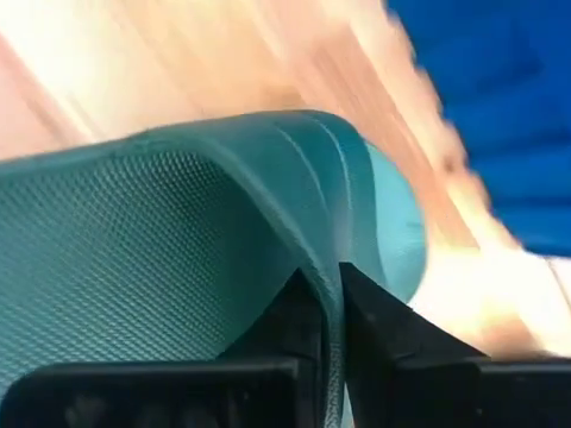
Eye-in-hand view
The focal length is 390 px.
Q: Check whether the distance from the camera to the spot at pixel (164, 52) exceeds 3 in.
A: Yes.
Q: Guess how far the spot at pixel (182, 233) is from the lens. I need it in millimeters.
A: 125
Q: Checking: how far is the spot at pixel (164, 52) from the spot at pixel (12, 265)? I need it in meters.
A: 0.098
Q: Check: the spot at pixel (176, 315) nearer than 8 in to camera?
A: Yes.
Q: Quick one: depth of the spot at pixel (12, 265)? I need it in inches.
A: 4.6
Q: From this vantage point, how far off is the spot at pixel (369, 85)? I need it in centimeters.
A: 19.0
